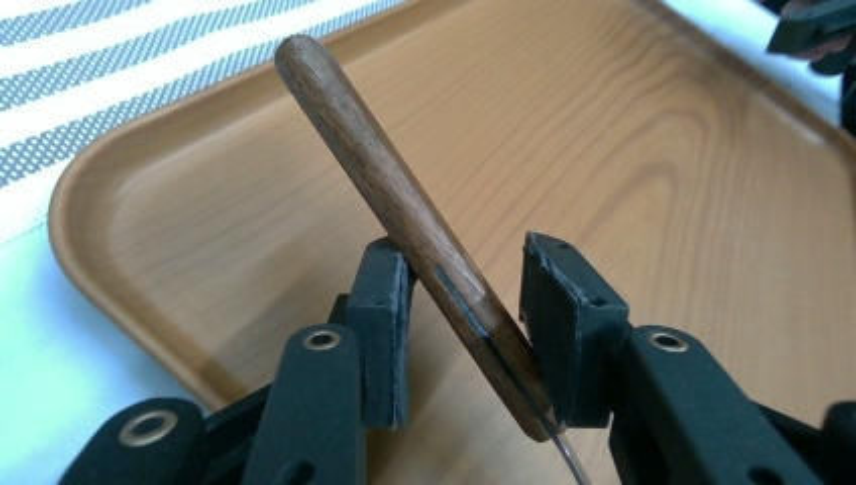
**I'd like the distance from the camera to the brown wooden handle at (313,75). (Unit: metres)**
0.082 m.

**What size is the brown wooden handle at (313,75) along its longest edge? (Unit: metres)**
Roughly 0.090 m.

